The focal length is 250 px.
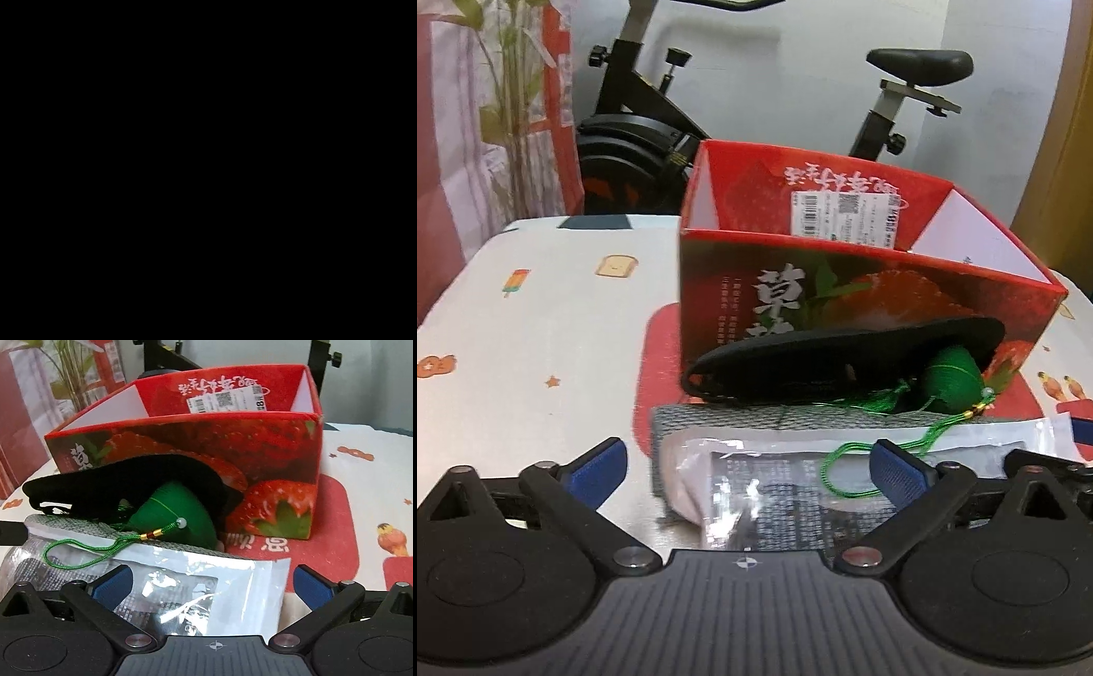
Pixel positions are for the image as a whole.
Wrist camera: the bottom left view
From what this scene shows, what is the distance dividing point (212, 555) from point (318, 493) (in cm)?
17.6

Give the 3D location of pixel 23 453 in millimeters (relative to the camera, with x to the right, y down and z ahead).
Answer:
(-434, -127, 472)

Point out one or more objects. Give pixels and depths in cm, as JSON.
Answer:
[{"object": "plastic-wrapped pack", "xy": [190, 589], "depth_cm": 16.1}]

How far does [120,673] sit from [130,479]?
17.5 cm

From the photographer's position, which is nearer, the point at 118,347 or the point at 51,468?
the point at 51,468

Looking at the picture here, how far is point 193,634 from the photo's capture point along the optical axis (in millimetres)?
143

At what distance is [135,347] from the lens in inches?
40.38

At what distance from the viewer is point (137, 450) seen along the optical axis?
0.733 feet

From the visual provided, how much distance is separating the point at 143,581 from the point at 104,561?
4.4 centimetres

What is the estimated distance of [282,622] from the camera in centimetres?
17.7

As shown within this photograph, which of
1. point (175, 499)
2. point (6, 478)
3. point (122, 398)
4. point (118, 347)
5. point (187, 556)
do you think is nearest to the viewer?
point (187, 556)

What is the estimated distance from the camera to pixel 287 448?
17.6cm

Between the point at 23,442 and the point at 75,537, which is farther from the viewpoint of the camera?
the point at 23,442

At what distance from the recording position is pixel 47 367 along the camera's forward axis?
1.564 ft

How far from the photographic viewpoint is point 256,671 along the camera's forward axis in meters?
0.05

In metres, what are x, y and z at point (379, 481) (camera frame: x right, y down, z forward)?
(0.227, -0.035, 0.275)

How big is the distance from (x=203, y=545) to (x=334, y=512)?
0.511 feet

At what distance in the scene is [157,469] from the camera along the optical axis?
0.19 meters
